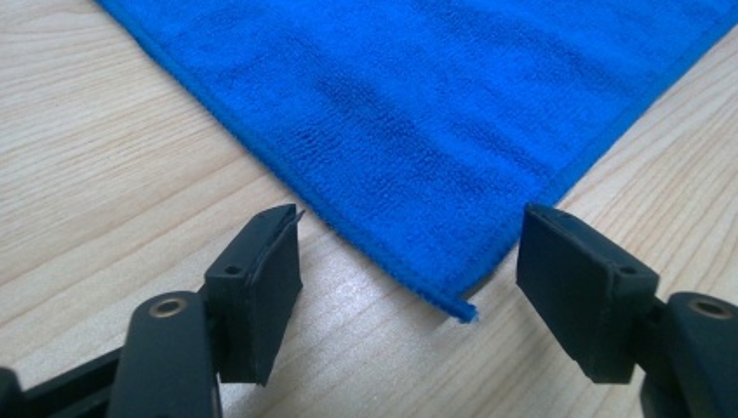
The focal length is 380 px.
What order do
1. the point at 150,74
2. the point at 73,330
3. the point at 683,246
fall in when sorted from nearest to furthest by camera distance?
the point at 73,330 < the point at 683,246 < the point at 150,74

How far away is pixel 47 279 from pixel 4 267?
0.013m

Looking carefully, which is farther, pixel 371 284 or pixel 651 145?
pixel 651 145

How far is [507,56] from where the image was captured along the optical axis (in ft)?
0.493

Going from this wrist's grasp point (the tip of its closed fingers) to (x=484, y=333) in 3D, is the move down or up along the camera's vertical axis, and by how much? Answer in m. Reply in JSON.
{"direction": "down", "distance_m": 0.027}

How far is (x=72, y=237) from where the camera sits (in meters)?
0.110

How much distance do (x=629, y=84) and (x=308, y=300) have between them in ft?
0.485

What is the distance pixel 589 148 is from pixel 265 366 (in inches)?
4.99

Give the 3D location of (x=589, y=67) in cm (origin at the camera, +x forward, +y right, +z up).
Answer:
(15.1, 8.9, 5.7)

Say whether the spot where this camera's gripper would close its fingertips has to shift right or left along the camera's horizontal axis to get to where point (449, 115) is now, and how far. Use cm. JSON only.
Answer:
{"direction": "right", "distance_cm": 1.9}

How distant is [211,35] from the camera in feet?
0.484

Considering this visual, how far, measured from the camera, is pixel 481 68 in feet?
0.479

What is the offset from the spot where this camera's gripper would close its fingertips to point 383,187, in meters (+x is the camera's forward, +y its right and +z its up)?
(0.007, -0.005, 0.014)

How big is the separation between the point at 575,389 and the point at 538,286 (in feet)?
0.121

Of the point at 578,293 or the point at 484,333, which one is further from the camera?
the point at 484,333

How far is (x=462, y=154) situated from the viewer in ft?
0.415

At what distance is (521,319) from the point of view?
0.106 meters

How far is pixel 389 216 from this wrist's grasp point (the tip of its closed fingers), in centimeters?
0.7

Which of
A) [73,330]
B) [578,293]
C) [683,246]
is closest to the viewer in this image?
[578,293]

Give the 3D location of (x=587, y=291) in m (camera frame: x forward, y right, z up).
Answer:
(0.069, 0.040, -0.015)

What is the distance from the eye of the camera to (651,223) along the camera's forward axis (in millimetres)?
122

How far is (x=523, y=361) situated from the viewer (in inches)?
3.98

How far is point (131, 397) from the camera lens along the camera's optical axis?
4.7cm

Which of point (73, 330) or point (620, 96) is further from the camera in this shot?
point (620, 96)

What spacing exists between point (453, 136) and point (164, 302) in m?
0.100

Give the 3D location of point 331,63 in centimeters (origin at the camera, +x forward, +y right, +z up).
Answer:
(14.3, -1.4, 5.5)

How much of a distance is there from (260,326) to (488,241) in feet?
0.239
